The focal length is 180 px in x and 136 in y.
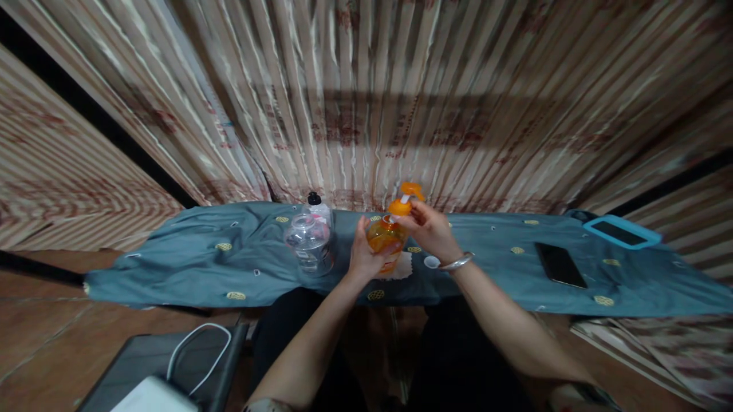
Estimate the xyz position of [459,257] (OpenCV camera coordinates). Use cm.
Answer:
(13.5, 8.5, 25.0)

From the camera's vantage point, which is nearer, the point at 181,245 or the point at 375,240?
the point at 375,240

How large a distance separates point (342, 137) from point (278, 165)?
0.412 m

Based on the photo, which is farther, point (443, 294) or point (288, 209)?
point (288, 209)

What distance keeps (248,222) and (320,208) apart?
272 mm

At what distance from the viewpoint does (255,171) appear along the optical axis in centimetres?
103.9

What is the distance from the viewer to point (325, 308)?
0.274 metres

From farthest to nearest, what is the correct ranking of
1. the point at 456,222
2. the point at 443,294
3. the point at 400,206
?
the point at 456,222
the point at 443,294
the point at 400,206

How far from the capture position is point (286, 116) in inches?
31.45

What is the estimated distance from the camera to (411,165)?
40.48 inches

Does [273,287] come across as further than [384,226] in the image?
Yes

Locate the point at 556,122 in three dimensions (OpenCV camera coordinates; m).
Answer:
(0.873, -0.522, 0.819)

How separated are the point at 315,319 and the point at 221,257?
36.1cm

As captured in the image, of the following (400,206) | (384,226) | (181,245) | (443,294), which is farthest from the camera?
(181,245)

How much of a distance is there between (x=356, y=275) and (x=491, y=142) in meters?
1.029

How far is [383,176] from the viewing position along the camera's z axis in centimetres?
102.8

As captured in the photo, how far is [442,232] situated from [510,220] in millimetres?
593

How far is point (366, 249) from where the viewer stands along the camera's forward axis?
32.3cm

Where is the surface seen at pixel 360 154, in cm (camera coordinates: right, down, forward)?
(0.0, -38.7, 95.8)

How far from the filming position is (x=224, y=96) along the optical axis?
72.5 centimetres

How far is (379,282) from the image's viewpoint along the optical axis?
0.445 m

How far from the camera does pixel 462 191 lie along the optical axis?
1069 mm

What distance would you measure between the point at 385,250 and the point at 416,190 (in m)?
0.155
